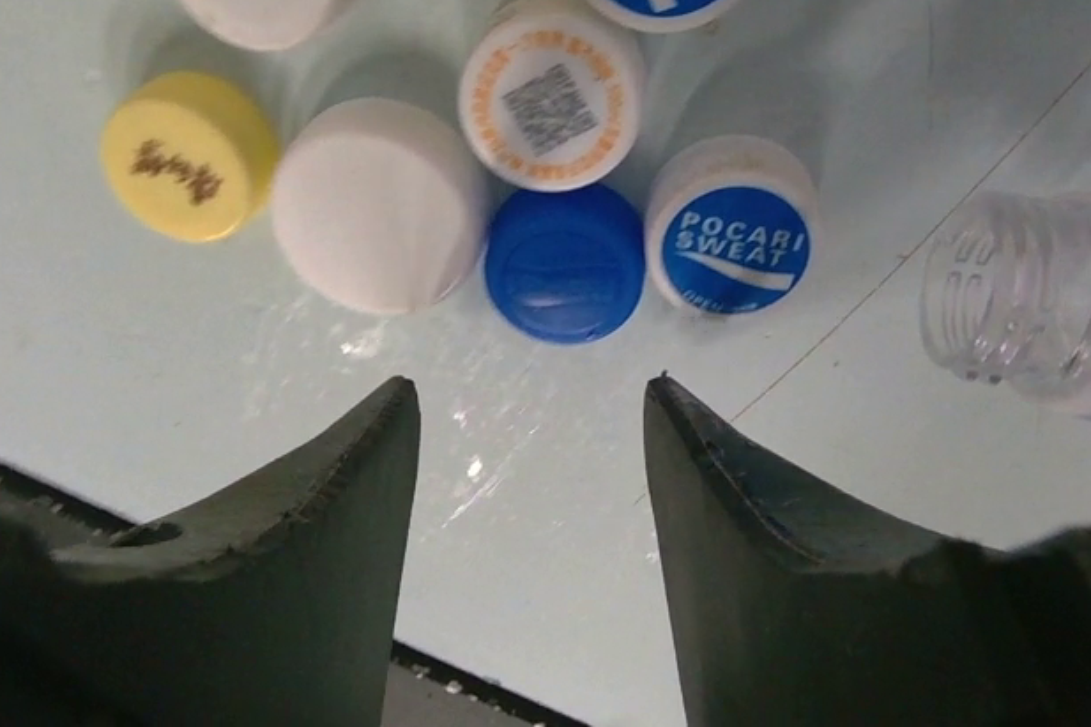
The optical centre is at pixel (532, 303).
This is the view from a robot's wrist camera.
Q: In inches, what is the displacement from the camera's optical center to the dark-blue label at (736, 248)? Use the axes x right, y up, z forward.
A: (1.3, 0.4, 4.9)
